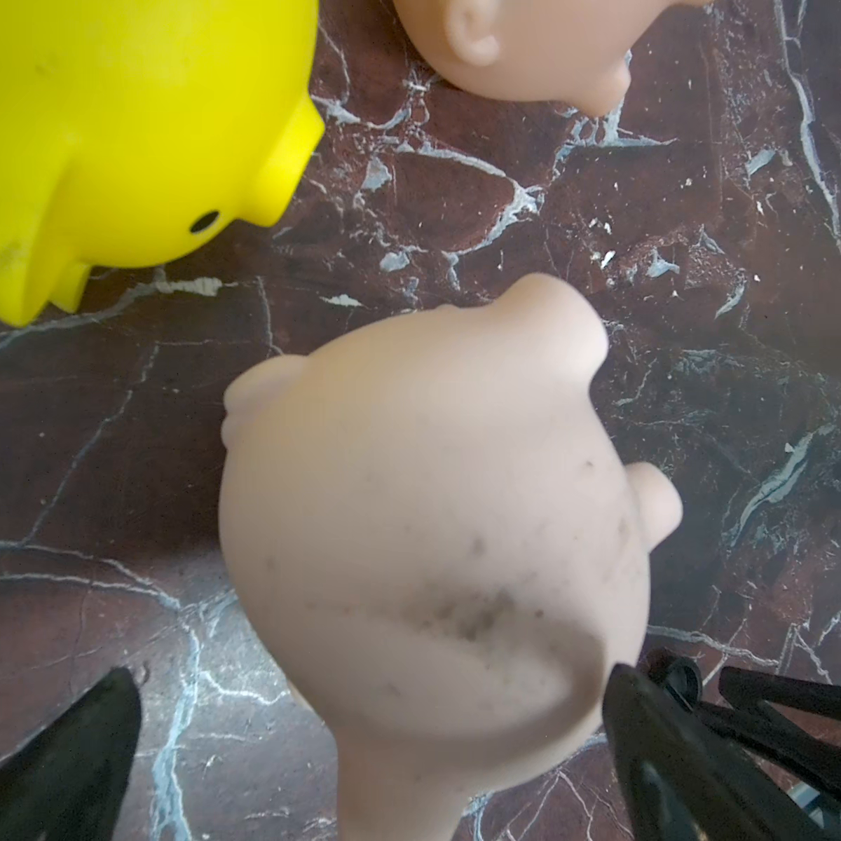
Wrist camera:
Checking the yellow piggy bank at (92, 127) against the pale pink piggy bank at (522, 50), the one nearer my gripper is the yellow piggy bank.
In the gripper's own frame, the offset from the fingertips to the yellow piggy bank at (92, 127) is 0.045 m left, 0.093 m up and 0.027 m forward.
